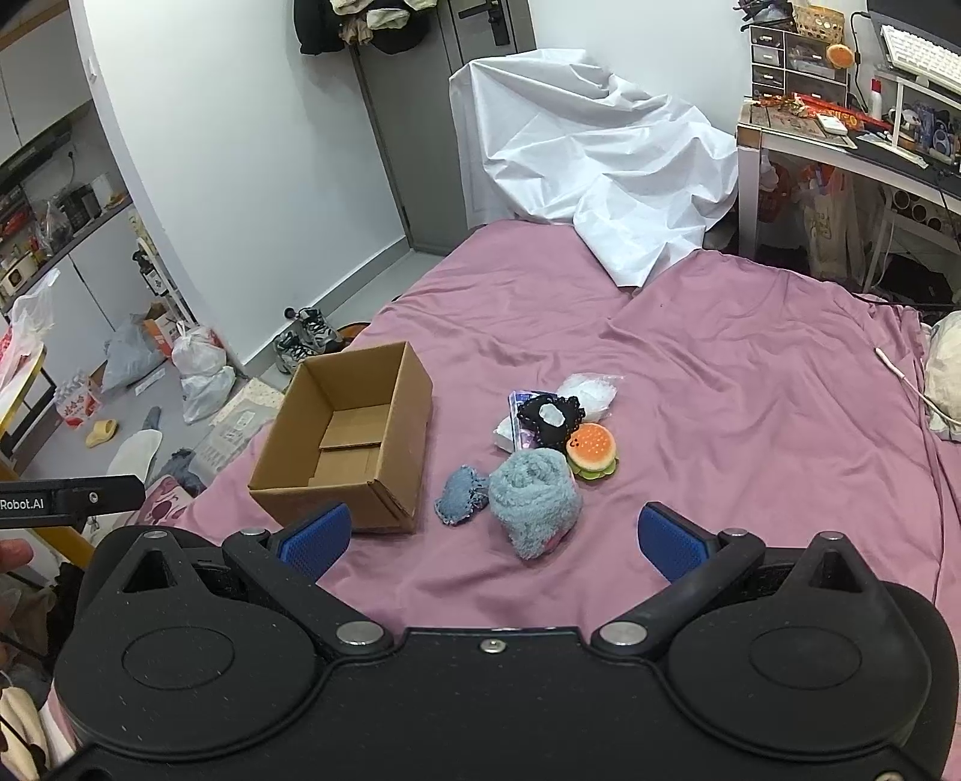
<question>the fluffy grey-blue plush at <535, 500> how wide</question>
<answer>71 millimeters</answer>
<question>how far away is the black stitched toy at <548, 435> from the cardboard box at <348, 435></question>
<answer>262 millimeters</answer>
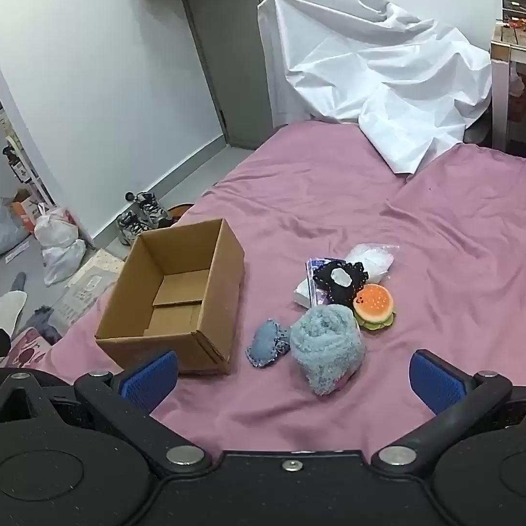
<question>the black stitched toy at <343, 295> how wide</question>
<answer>56 millimeters</answer>
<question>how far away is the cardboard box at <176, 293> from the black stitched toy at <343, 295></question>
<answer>270 millimeters</answer>
